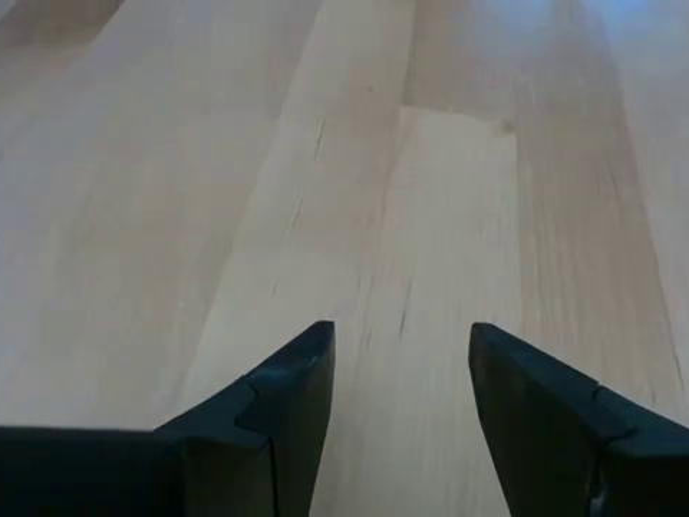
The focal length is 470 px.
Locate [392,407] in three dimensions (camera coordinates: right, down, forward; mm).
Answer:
(13, 39, 122)

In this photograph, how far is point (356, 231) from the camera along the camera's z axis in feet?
0.498

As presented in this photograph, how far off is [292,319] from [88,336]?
0.057 metres

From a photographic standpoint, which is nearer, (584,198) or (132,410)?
(132,410)

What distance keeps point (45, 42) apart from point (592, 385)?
240mm

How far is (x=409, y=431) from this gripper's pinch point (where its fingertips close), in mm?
27

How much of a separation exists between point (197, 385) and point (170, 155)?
86 millimetres

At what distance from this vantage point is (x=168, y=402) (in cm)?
12.2

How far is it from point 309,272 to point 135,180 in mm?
71

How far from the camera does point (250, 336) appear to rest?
0.132 m

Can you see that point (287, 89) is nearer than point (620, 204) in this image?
No

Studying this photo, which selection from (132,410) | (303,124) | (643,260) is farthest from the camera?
(303,124)

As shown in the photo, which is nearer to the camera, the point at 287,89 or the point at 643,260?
the point at 643,260

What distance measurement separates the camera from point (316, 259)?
146mm

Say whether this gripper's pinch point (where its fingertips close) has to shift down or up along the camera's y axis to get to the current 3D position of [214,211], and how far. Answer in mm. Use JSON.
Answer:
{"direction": "up", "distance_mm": 36}

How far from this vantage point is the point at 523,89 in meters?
0.192

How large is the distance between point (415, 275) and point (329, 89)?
0.297ft

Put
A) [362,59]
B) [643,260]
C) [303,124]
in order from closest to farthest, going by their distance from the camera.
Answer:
1. [643,260]
2. [303,124]
3. [362,59]

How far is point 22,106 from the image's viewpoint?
17.9cm

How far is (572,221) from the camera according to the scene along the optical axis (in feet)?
0.512

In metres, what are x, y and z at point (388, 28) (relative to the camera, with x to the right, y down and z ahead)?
(0.020, -0.105, 0.213)

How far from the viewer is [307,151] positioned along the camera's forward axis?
6.72 inches

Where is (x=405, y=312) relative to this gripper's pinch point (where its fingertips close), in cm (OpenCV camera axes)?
(0.6, -0.4, 2.8)

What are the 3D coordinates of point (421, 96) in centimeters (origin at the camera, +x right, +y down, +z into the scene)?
(3.1, -6.5, 18.8)

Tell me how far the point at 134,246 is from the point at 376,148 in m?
0.090

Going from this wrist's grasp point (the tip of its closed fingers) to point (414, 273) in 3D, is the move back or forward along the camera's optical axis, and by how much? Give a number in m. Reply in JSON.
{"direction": "forward", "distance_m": 0.035}

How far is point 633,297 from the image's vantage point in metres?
0.141
